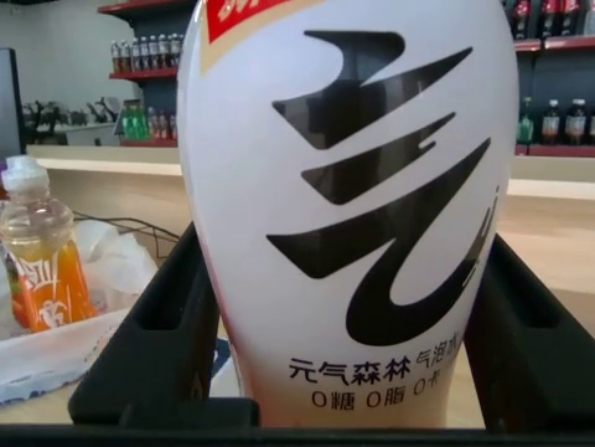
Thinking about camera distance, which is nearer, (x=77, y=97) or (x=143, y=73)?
(x=143, y=73)

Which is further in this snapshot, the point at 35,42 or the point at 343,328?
the point at 35,42

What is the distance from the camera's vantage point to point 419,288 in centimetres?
7.3

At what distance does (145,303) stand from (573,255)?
1.857 ft

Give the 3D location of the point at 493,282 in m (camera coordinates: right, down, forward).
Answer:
(0.043, 0.013, 0.089)

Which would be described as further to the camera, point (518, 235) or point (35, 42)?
point (35, 42)

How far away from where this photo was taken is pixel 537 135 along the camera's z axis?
1698mm

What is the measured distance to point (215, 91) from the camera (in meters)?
0.064

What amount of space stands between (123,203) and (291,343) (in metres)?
0.888

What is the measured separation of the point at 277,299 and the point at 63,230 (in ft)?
1.422

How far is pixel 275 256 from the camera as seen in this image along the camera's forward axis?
70 millimetres

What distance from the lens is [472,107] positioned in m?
0.062

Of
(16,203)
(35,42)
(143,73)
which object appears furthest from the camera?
(35,42)

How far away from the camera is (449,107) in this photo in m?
0.061

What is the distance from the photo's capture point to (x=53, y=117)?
3290 mm

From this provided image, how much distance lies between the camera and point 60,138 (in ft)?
10.499

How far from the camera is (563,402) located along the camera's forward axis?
62 millimetres

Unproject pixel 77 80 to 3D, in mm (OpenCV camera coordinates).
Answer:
(-1878, -1223, 3494)

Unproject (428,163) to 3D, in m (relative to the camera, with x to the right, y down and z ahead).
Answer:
(0.020, -0.009, 0.063)

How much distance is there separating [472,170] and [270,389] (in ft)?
0.200

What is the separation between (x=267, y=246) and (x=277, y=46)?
0.032 metres

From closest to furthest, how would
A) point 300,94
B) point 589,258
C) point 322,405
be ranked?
1. point 300,94
2. point 322,405
3. point 589,258

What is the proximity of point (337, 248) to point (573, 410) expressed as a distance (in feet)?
0.144
